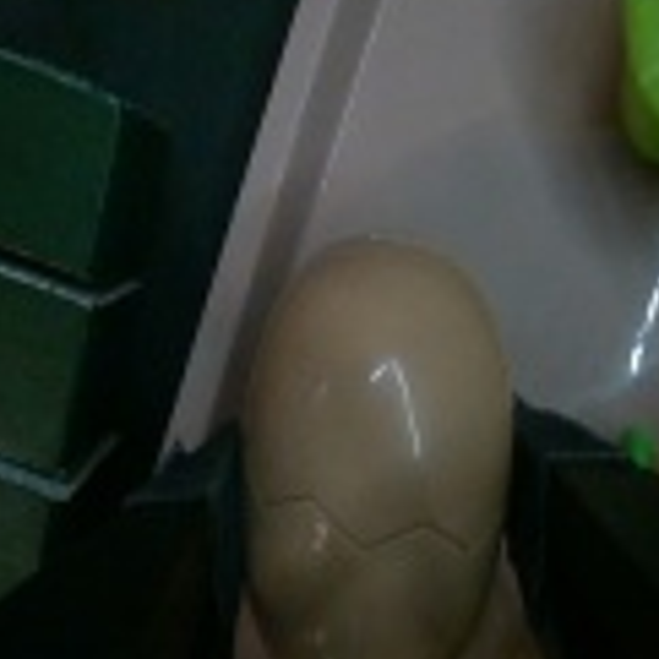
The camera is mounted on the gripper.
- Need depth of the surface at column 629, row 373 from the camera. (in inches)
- 8.4 inches
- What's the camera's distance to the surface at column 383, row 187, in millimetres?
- 214 millimetres
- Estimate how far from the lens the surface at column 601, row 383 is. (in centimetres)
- 21.3 centimetres
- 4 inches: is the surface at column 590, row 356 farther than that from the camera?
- Yes
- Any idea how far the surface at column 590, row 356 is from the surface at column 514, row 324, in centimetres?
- 2.0 centimetres
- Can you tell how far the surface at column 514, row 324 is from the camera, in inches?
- 8.4 inches
